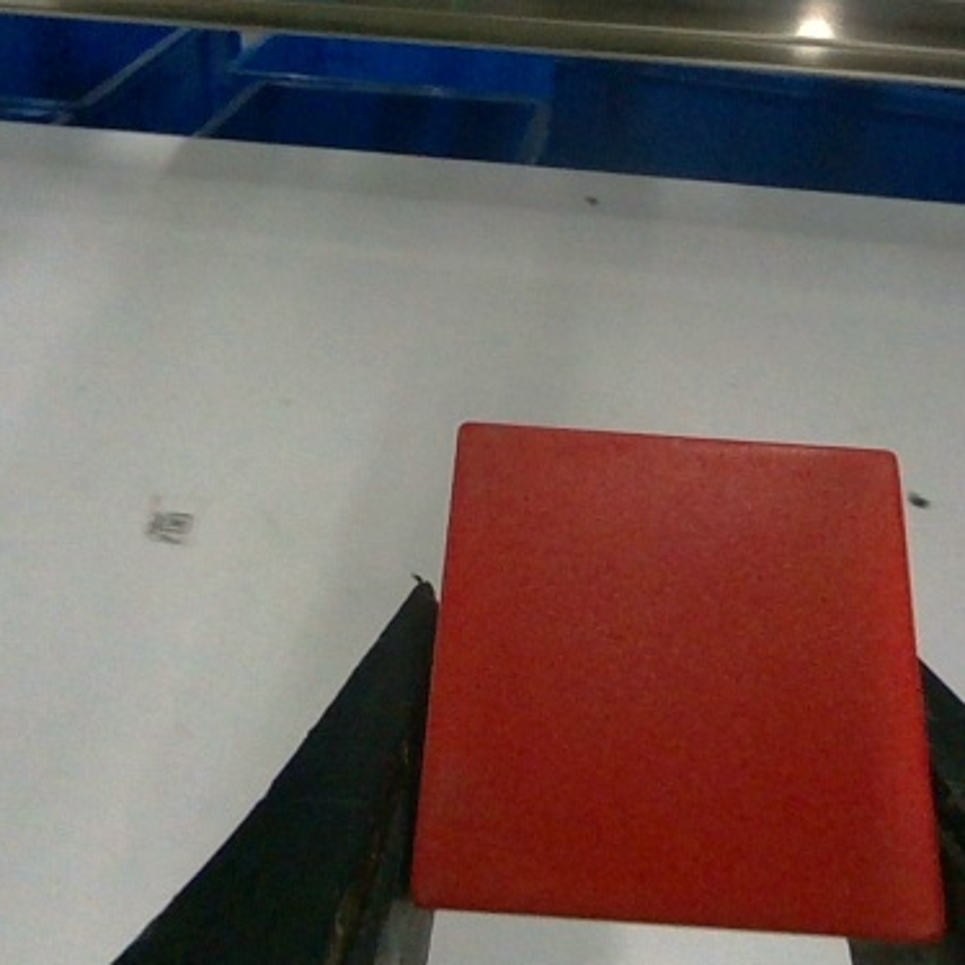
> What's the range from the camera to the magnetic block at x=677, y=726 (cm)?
7.3cm
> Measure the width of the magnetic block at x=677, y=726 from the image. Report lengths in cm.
3.5cm
